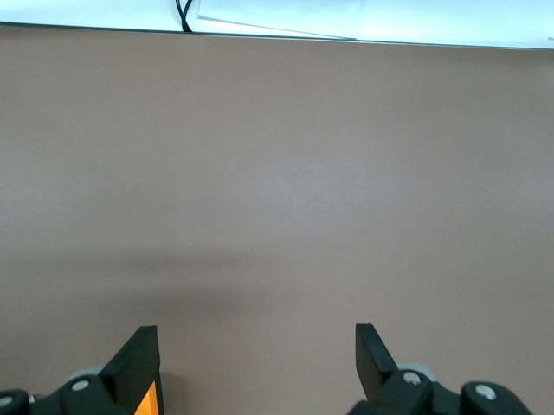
Operator: Is the camera more than 30 cm away from point column 175, row 375?
Robot: Yep.
Operator: Is the camera more than 30 cm away from point column 266, row 67?
Robot: Yep.
Operator: Is the camera more than 100 cm away from point column 281, row 149?
Robot: Nope.
